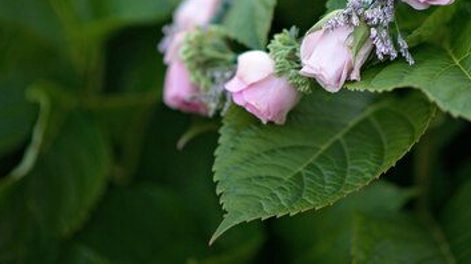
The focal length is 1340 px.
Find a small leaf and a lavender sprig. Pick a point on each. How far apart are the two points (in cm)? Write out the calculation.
Small leaf: pixel (312, 152), depth ≈ 57.8 cm
Lavender sprig: pixel (374, 20), depth ≈ 54.9 cm
Difference in the image plane ≈ 6.3 cm
Depth difference = 57.8 - 54.9 = 2.9 cm
Straight-line distance = √(difference in the image plane² + depth difference²) = √(6.3² + 2.9²) = 6.9 cm
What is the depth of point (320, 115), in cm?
59.9
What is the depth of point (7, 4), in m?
0.825
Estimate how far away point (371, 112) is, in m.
0.606
